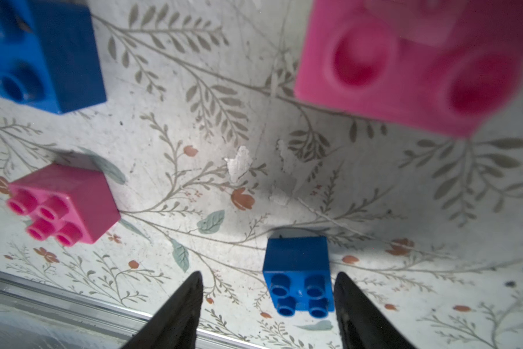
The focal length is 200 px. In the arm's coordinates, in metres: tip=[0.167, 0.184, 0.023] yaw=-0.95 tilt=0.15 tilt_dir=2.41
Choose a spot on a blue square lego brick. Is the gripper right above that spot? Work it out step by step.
Blue square lego brick: pixel (297, 275)
Where the gripper would land: (272, 282)
Offset right in the picture ~ 0.011 m
Offset up in the picture ~ 0.007 m
Picture right, in the arm's axes = (cos(yaw), sin(yaw)) = (cos(-0.95), sin(-0.95)) = (0.582, -0.813)
Picture up, in the arm's axes = (-sin(yaw), cos(yaw)) = (0.813, 0.582)
Move = offset right * picture right + offset up * picture up = 0.011 * (0.582, -0.813) + 0.007 * (0.813, 0.582) = (0.012, -0.005) m
Target = tip + move = (0.167, 0.184) + (0.012, -0.005) = (0.179, 0.179) m
Length of the move = sqrt(0.012**2 + (-0.005)**2) = 0.013 m
Lined up (within 0.02 m)? 0.013 < 0.02, so yes
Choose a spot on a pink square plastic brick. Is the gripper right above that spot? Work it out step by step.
Pink square plastic brick: pixel (62, 195)
Where the gripper would land: (272, 282)
Offset right in the picture ~ -0.097 m
Offset up in the picture ~ 0.038 m
Picture right, in the arm's axes = (cos(yaw), sin(yaw)) = (cos(-0.95), sin(-0.95)) = (0.582, -0.813)
Picture up, in the arm's axes = (-sin(yaw), cos(yaw)) = (0.813, 0.582)
Move = offset right * picture right + offset up * picture up = -0.097 * (0.582, -0.813) + 0.038 * (0.813, 0.582) = (-0.026, 0.101) m
Target = tip + move = (0.167, 0.184) + (-0.026, 0.101) = (0.141, 0.285) m
Length of the move = sqrt((-0.026)**2 + 0.101**2) = 0.104 m
Lined up (within 0.02 m)? 0.104 >= 0.02, so no
